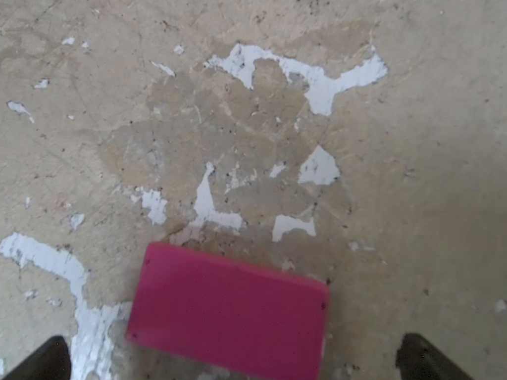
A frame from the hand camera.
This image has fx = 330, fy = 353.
What distance separates the pink block at (225, 312) from the camera? [m]

0.105

